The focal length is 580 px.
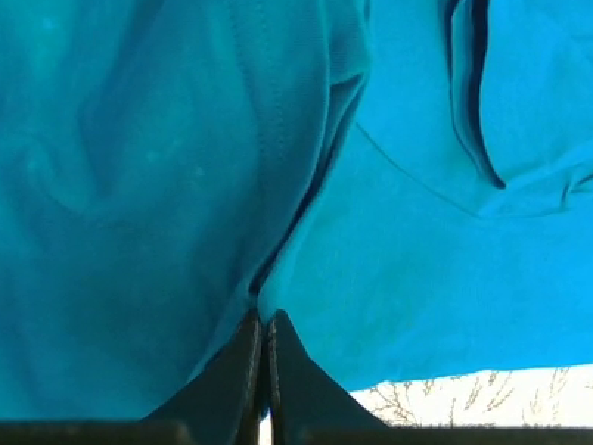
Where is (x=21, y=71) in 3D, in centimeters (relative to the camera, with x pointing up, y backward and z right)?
(3.8, -14.2, -6.9)

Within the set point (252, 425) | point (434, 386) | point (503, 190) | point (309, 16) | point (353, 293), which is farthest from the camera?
point (434, 386)

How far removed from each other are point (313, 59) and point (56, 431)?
116 millimetres

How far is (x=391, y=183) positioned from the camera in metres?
0.22

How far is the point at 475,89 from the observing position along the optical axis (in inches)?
8.80

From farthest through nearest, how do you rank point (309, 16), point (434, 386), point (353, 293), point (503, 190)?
point (434, 386) > point (503, 190) > point (353, 293) > point (309, 16)

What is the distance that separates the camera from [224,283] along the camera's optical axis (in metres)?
0.16

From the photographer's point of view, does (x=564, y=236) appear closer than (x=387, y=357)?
No

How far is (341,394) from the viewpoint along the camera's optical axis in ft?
0.29

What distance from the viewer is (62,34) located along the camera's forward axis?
0.14 metres

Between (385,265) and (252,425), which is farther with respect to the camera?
(385,265)

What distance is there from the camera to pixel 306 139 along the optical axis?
0.14m

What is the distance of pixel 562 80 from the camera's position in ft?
0.80

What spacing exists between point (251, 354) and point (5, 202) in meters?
0.08

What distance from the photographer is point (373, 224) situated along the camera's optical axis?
21.6 centimetres

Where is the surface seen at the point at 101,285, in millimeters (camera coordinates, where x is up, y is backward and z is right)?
(-17, -155, -53)

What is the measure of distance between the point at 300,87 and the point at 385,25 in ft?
0.26

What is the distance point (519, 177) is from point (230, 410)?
0.18 m

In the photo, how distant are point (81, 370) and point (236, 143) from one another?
0.249 feet

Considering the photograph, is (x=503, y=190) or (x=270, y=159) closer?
(x=270, y=159)

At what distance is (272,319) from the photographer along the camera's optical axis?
134 mm

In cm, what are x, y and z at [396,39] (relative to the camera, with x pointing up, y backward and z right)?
(6.4, -20.5, 3.4)

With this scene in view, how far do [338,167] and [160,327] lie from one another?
8.3 centimetres
